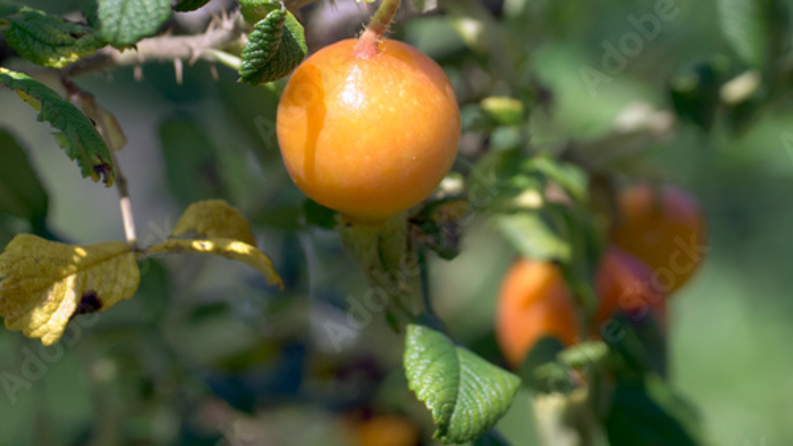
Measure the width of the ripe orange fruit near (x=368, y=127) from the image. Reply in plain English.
24 mm, roughly.
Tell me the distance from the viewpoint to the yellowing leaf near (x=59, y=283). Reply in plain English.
It's roughly 212 mm from the lens.
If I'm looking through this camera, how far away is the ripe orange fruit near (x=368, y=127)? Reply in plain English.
The depth is 207 mm.
